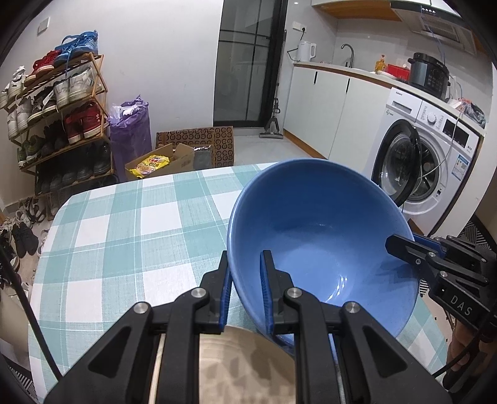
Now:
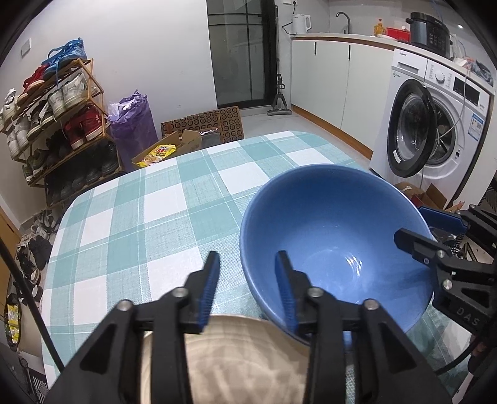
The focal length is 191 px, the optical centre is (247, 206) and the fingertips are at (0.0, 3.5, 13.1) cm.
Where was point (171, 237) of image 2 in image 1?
[166, 251]
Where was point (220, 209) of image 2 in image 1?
[212, 232]
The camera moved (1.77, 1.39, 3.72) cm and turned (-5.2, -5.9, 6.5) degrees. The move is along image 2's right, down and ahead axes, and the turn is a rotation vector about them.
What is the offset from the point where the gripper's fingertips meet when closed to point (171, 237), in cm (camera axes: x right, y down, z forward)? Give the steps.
Match in image 1: (166, 251)
Lens distortion: too large to triangulate
Depth: about 25.3 cm
Right of the camera: about -10.7 cm
Down from the camera: about 4.4 cm
Offset = (right, down, depth) - fingertips = (-10.7, 4.4, 25.3) - (0.0, 3.5, 13.1) = (-10.7, 0.9, 12.2) cm
Between the fingers? no
